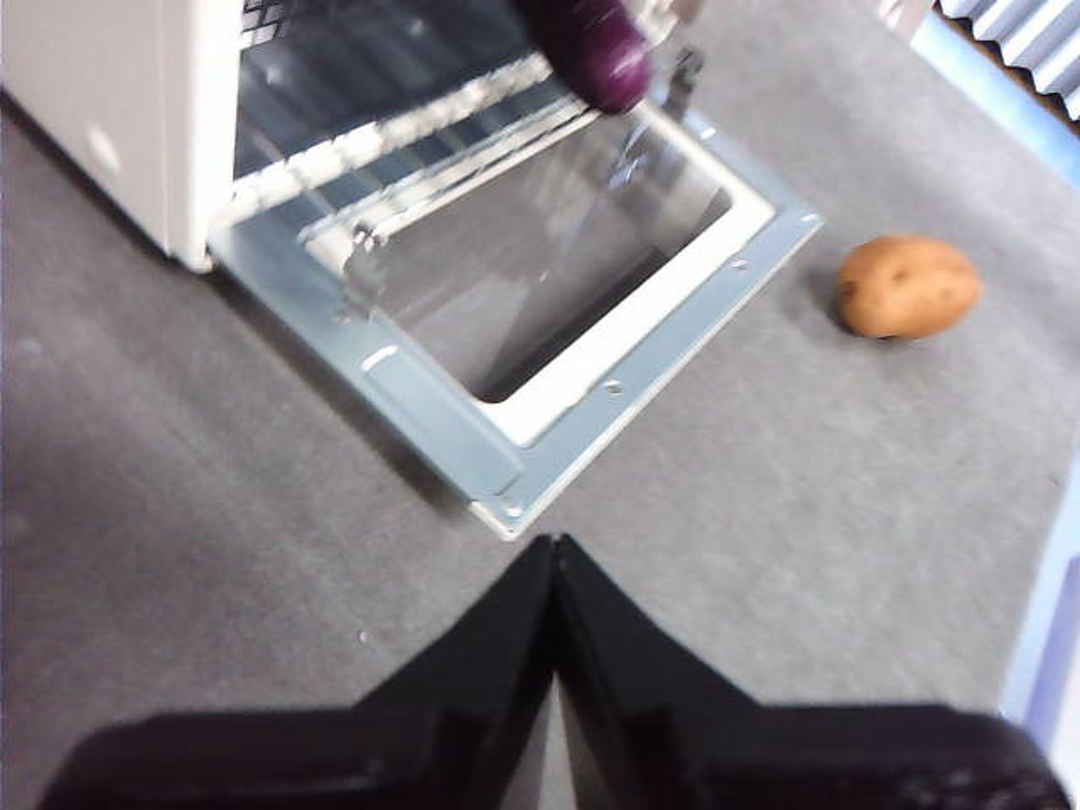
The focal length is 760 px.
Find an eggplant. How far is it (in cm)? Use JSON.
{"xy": [591, 41], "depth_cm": 31.7}
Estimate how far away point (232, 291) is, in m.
0.331
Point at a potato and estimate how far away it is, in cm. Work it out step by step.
Position in the image: (905, 286)
Edge pixels: (837, 286), (981, 286)
Span in the image = 981 - 837 = 144 px
Real span: about 8.7 cm
Distance = focal length * real span / span in the image = 760 * 8.7 / 144 = 45.9 cm
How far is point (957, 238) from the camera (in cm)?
58.6
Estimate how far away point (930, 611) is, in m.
0.395
